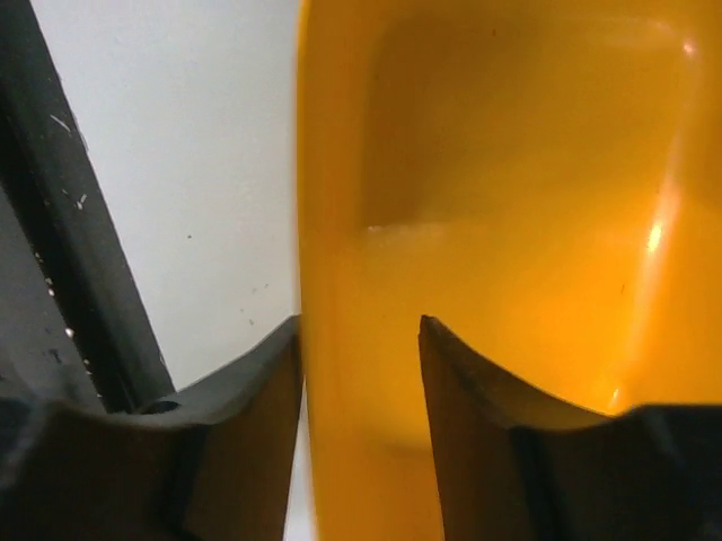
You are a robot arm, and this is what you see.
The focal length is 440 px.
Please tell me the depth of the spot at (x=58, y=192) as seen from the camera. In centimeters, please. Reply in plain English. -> The depth of the spot at (x=58, y=192) is 22.7 cm.
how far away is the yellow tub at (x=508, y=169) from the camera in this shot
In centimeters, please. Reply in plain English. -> From the lens, the yellow tub at (x=508, y=169) is about 21.9 cm away.
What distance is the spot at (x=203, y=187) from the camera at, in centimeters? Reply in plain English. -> Relative to the camera, the spot at (x=203, y=187) sits at a depth of 22.6 cm.
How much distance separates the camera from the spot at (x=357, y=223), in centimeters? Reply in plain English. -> From the viewpoint of this photo, the spot at (x=357, y=223) is 21.8 cm away.
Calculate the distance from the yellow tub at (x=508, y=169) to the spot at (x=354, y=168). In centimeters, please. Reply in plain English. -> The yellow tub at (x=508, y=169) and the spot at (x=354, y=168) sit about 7.7 cm from each other.
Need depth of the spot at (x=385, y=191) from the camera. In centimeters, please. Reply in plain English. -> The estimated depth of the spot at (x=385, y=191) from the camera is 21.6 cm.
